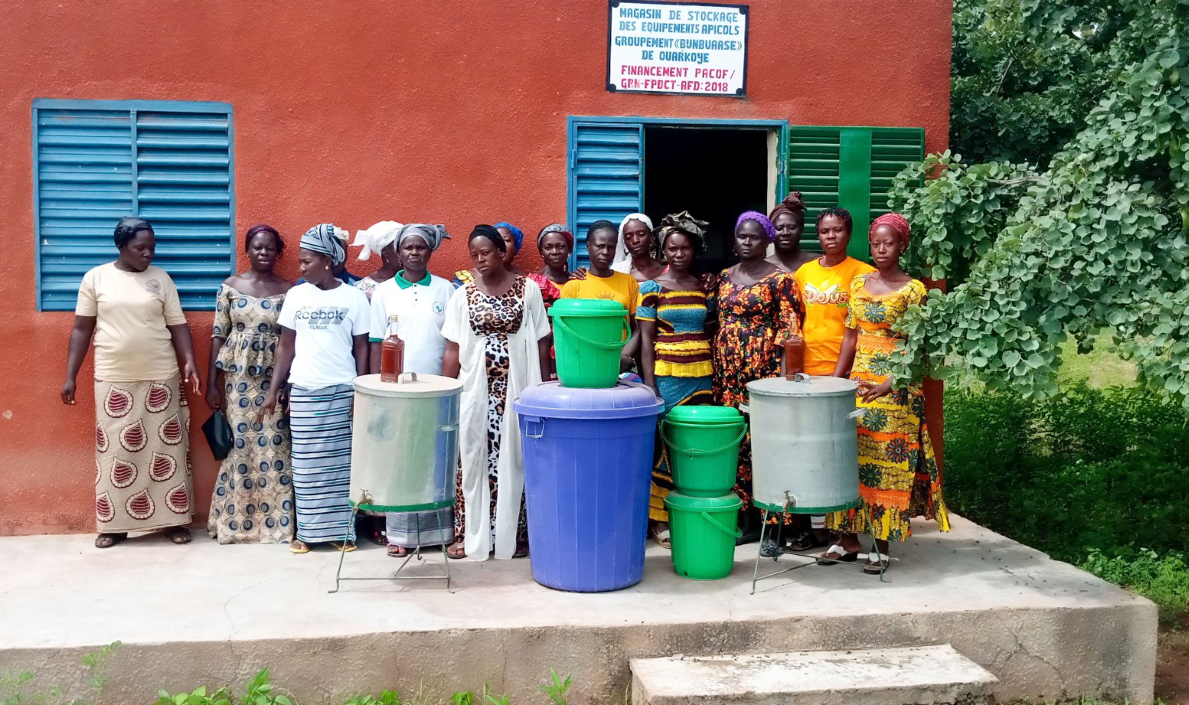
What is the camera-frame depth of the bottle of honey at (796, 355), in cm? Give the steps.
Edges: (792, 335), (792, 379)
Real size across the view ≈ 20.8 cm
Size in the image = 379 - 335 = 44 px
Focal length ≈ 990 px
Depth = focal length * real size / size in the image = 990 * 20.8 / 44 = 468.0 cm
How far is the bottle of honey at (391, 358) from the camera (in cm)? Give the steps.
Edges: (393, 334), (392, 382)
Real size across the view ≈ 21.5 cm
Size in the image = sqrt((393 - 392)^2 + (382 - 334)^2) = 48 px
Depth = focal length * real size / size in the image = 990 * 21.5 / 48 = 443.4 cm
